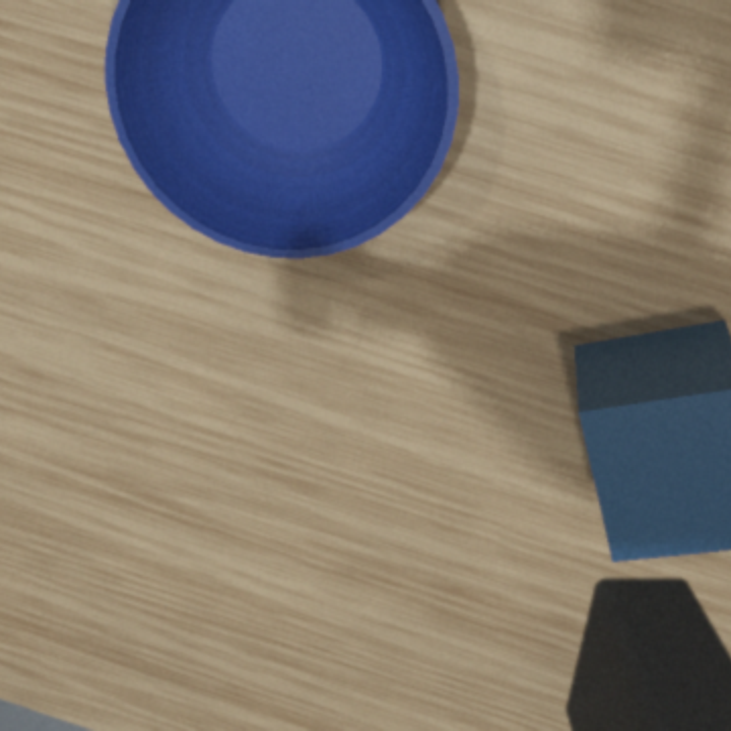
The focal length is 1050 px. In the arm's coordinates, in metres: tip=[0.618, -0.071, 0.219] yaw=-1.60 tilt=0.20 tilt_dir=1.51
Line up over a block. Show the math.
Block: pixel (671, 443)
Where the gripper would land: (399, 51)
Error right in the image ≈ 0.094 m
Error up in the image ≈ -0.105 m
Image right, in the arm's axes = (cos(yaw), sin(yaw)) = (cos(-1.60), sin(-1.60)) = (-0.029, -1.000)
Image up, in the arm's axes = (-sin(yaw), cos(yaw)) = (1.000, -0.029)
Move = error right * image right + error up * image up = 0.094 * (-0.029, -1.000) + (-0.105) * (1.000, -0.029) = (-0.108, -0.091) m
New position = tip + move = (0.618, -0.071) + (-0.108, -0.091) = (0.510, -0.162) m
Distance to move = sqrt((-0.108)^2 + (-0.091)^2) = 0.141 m
Lined up already (within 0.02 m)? 0.141 >= 0.02, so no
